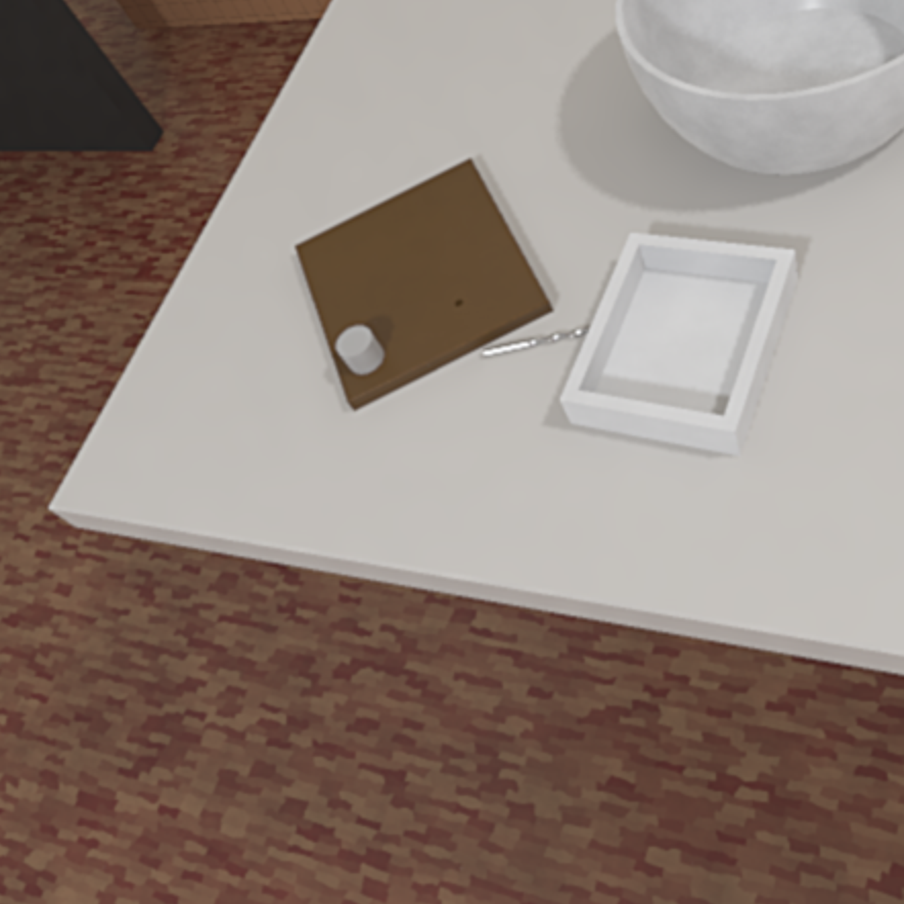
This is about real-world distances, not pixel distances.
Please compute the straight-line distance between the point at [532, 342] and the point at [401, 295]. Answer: about 10 cm
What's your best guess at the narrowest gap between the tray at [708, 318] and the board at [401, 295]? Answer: about 4 cm
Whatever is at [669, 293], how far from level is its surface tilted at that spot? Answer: about 0 deg
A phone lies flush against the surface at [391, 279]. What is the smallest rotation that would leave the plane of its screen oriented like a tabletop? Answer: about 0 deg
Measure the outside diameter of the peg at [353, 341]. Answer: about 2 cm
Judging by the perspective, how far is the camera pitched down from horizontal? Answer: about 53 deg
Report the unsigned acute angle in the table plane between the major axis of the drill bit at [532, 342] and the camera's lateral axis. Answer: about 0 deg
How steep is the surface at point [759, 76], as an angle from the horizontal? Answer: about 0 deg
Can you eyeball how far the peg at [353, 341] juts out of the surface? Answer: about 2 cm
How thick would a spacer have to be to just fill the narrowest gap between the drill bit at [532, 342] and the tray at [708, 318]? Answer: about 1 cm
